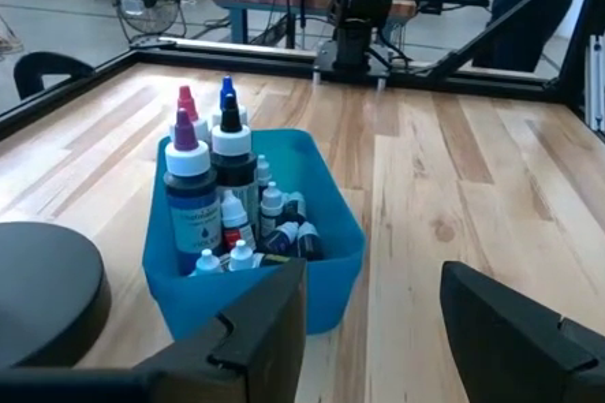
How far ahead of the fingertips is the bottle at <191, 176>, measured along the gripper's pointing direction?
a) 31.5 centimetres
b) 16.7 centimetres
c) 59.5 centimetres
d) 112.3 centimetres
b
Is the bottle at <191, 176> leftwards compared to the claw?
a) Yes
b) No
a
